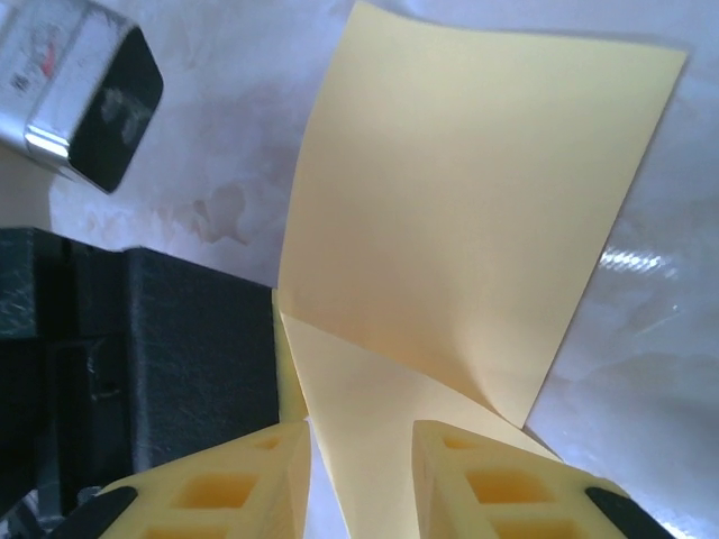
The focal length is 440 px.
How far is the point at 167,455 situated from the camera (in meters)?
0.093

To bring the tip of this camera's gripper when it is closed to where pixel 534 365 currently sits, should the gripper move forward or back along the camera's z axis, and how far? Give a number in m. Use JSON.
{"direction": "forward", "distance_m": 0.025}

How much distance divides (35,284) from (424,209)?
0.100m

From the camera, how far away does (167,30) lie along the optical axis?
22.3cm

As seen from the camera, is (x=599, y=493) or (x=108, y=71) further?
(x=108, y=71)

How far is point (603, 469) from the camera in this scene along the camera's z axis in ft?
0.356

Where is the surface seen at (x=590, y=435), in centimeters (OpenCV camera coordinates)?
(5.8, 4.1, 11.0)

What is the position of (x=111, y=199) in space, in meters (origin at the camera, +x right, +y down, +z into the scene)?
(-0.153, -0.046, 0.270)

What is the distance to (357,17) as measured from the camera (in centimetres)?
14.9

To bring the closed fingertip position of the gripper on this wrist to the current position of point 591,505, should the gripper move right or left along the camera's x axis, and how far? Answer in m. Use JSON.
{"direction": "right", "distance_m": 0.030}

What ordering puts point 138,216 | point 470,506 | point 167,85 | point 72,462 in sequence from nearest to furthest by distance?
point 470,506 < point 72,462 < point 167,85 < point 138,216

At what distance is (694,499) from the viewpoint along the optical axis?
0.098 metres

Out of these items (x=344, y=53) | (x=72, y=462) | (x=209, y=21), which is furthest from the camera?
(x=209, y=21)

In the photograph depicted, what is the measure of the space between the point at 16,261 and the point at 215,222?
12.2 cm

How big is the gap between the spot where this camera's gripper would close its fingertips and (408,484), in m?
0.059

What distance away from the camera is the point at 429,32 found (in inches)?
5.24

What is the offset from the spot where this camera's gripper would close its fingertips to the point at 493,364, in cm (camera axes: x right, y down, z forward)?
(3.7, -1.0, 3.2)

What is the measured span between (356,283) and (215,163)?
0.098 meters

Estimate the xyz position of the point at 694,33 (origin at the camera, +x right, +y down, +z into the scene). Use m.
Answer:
(0.073, -0.052, 0.095)

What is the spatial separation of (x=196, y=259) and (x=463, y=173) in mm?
142

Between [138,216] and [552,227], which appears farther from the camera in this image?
[138,216]

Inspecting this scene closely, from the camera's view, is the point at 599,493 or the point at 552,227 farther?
the point at 552,227

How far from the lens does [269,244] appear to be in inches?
7.17

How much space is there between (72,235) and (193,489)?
30.8cm

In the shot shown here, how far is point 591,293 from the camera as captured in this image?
0.358ft

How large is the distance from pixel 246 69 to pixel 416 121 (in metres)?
0.091

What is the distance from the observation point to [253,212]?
188 mm
